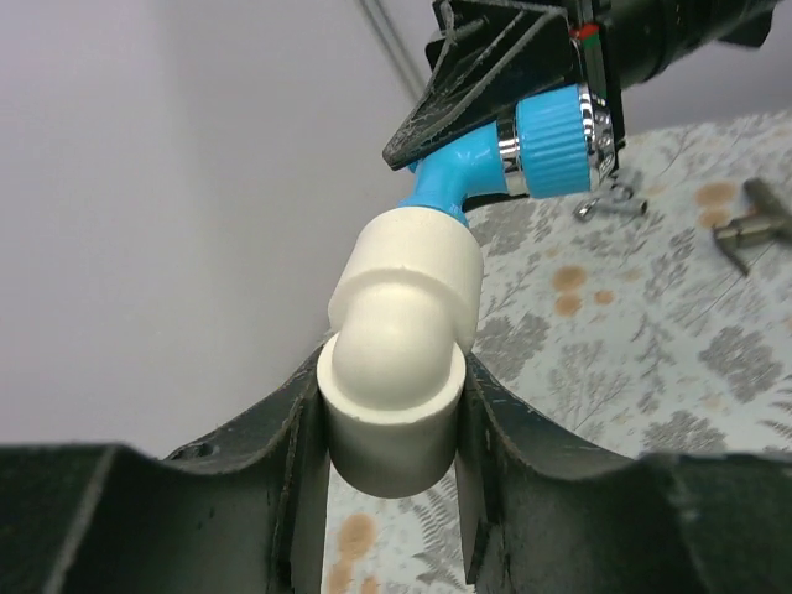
1. In the left-right direction, how far is the white elbow fitting at <402, 323> from the fingers in millimeters? Digits only. Count left as positive.
-2
2. Can you tell how far the white elbow fitting at <402, 323> is from the camera in millimeters? Digits only.
109
